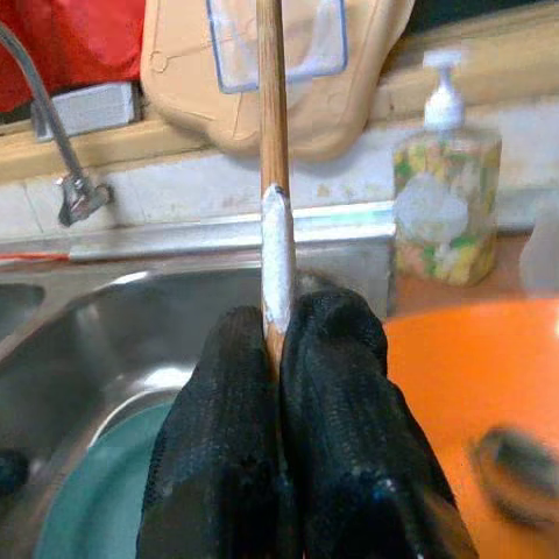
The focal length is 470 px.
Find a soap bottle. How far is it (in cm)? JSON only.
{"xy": [445, 171], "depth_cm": 36.0}
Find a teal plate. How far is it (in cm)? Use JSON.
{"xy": [91, 523], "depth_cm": 39.1}
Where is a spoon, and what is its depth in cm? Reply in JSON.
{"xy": [531, 486], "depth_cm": 21.3}
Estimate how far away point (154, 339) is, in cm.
57.9
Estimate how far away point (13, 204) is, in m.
0.72
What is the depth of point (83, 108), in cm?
63.3
